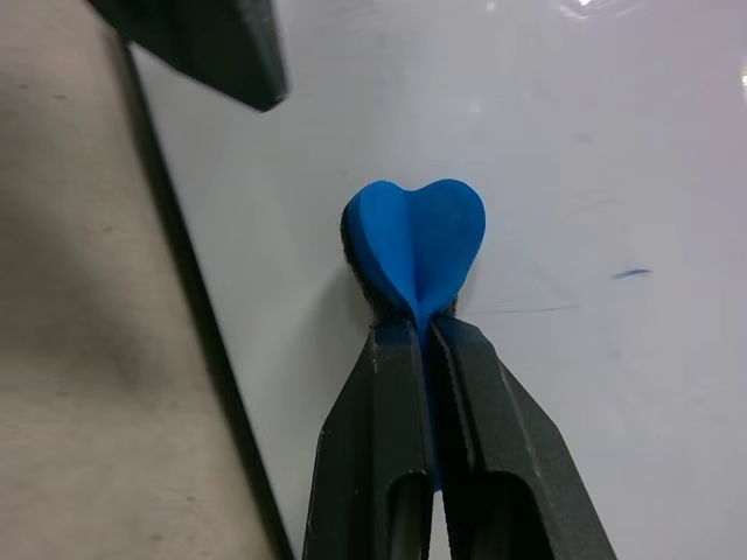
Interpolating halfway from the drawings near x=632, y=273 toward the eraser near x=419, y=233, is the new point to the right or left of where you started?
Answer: Left
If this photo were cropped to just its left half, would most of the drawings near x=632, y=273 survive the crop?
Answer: No
